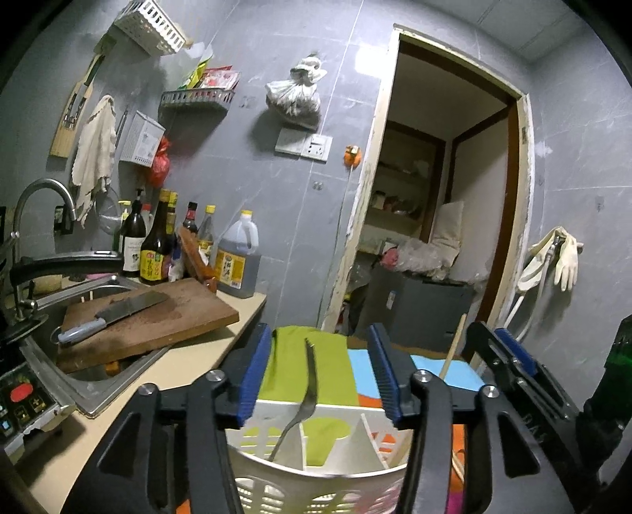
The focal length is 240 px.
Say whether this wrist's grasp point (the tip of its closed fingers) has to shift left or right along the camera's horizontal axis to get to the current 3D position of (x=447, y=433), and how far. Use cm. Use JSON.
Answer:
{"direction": "right", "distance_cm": 3.8}

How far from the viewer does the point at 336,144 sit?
2.332 feet

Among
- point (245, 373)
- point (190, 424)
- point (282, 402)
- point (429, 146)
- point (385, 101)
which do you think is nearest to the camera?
point (190, 424)

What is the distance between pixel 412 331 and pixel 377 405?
963mm

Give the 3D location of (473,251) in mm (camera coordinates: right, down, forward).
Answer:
(990, -101, 1315)

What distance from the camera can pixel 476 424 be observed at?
58 millimetres

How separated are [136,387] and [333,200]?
69.9 cm

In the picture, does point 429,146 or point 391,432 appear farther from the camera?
point 429,146

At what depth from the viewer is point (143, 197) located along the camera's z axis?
1.899ft

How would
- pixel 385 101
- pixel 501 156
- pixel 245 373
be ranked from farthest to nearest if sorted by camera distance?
pixel 501 156 → pixel 385 101 → pixel 245 373

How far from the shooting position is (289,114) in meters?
0.626

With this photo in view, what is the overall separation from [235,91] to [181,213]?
0.488 m

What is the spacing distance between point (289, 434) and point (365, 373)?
0.950 feet

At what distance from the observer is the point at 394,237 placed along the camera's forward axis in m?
2.060

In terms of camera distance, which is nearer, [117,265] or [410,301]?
[117,265]

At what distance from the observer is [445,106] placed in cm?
147.6

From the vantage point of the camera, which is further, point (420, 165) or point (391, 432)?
point (420, 165)

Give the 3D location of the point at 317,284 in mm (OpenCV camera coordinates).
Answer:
(0, 55, 785)

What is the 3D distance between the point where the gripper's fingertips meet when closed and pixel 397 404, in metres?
0.068

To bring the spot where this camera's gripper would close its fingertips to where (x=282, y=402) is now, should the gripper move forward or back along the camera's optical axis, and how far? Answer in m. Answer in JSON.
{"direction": "forward", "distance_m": 0.039}

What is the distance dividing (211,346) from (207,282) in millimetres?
267

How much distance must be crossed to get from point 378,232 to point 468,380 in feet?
5.673

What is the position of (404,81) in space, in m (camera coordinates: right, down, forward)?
(0.655, -1.400, 1.345)

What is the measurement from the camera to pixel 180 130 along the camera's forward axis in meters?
0.691

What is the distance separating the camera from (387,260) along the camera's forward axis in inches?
64.82

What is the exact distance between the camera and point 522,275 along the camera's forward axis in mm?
680

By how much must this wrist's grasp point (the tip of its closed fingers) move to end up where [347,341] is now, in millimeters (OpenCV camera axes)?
(72, 141, 420)
